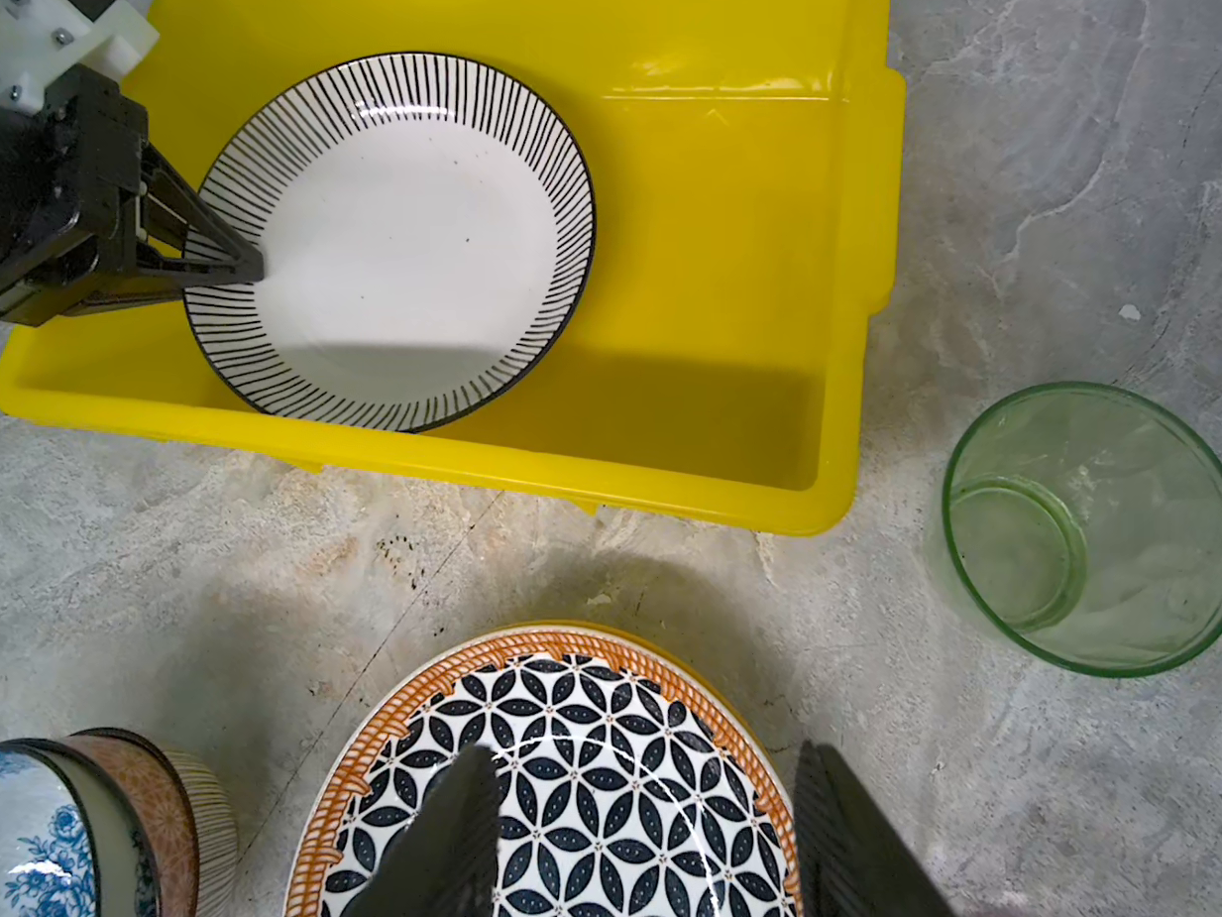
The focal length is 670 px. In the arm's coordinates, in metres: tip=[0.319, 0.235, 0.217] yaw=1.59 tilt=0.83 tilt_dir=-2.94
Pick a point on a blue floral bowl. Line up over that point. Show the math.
Blue floral bowl: pixel (11, 907)
Spot straight below the gripper: (723, 702)
Gap right in the image: about -0.288 m
Gap up in the image: about -0.072 m
Image right, in the arm's axes = (cos(yaw), sin(yaw)) = (cos(1.59), sin(1.59)) = (-0.019, 1.000)
Image up, in the arm's axes = (-sin(yaw), cos(yaw)) = (-1.000, -0.019)
Move = gap right * image right + gap up * image up = -0.288 * (-0.019, 1.000) + (-0.072) * (-1.000, -0.019) = (0.077, -0.287) m
New position = tip + move = (0.319, 0.235) + (0.077, -0.287) = (0.396, -0.052) m
Distance to move = sqrt(0.077^2 + (-0.287)^2) = 0.297 m
Already lined up (within 0.02 m)? 0.297 >= 0.02, so no
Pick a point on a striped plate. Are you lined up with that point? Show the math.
Striped plate: pixel (407, 192)
Spot straight below the gripper: (723, 702)
Gap right in the image: about -0.165 m
Gap up in the image: about 0.243 m
Image right, in the arm's axes = (cos(yaw), sin(yaw)) = (cos(1.59), sin(1.59)) = (-0.019, 1.000)
Image up, in the arm's axes = (-sin(yaw), cos(yaw)) = (-1.000, -0.019)
Move = gap right * image right + gap up * image up = -0.165 * (-0.019, 1.000) + 0.243 * (-1.000, -0.019) = (-0.240, -0.170) m
New position = tip + move = (0.319, 0.235) + (-0.240, -0.170) = (0.079, 0.065) m
Distance to move = sqrt((-0.240)^2 + (-0.170)^2) = 0.294 m
Lined up (within 0.02 m)? 0.294 >= 0.02, so no
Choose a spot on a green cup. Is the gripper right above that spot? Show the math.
Green cup: pixel (1087, 535)
Spot straight below the gripper: (723, 702)
Gap right in the image: about 0.146 m
Gap up in the image: about 0.057 m
Image right, in the arm's axes = (cos(yaw), sin(yaw)) = (cos(1.59), sin(1.59)) = (-0.019, 1.000)
Image up, in the arm's axes = (-sin(yaw), cos(yaw)) = (-1.000, -0.019)
Move = gap right * image right + gap up * image up = 0.146 * (-0.019, 1.000) + 0.057 * (-1.000, -0.019) = (-0.060, 0.145) m
New position = tip + move = (0.319, 0.235) + (-0.060, 0.145) = (0.259, 0.380) m
Distance to move = sqrt((-0.060)^2 + 0.145^2) = 0.157 m
Lined up (within 0.02 m)? 0.157 >= 0.02, so no
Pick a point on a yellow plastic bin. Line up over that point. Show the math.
Yellow plastic bin: pixel (698, 35)
Spot straight below the gripper: (723, 702)
Gap right in the image: about 0.001 m
Gap up in the image: about 0.293 m
Image right, in the arm's axes = (cos(yaw), sin(yaw)) = (cos(1.59), sin(1.59)) = (-0.019, 1.000)
Image up, in the arm's axes = (-sin(yaw), cos(yaw)) = (-1.000, -0.019)
Move = gap right * image right + gap up * image up = 0.001 * (-0.019, 1.000) + 0.293 * (-1.000, -0.019) = (-0.293, -0.005) m
New position = tip + move = (0.319, 0.235) + (-0.293, -0.005) = (0.026, 0.230) m
Distance to move = sqrt((-0.293)^2 + (-0.005)^2) = 0.293 m
Already lined up (within 0.02 m)? 0.293 >= 0.02, so no
